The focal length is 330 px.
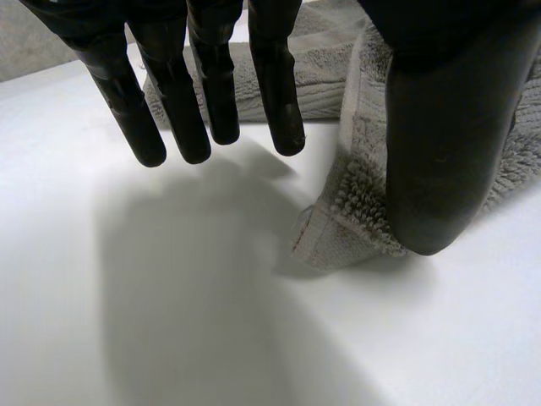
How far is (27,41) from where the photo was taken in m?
0.506

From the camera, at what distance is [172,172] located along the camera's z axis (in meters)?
0.273

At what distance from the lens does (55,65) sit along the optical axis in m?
0.532

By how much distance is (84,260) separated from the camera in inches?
8.51

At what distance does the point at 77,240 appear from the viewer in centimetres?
22.7
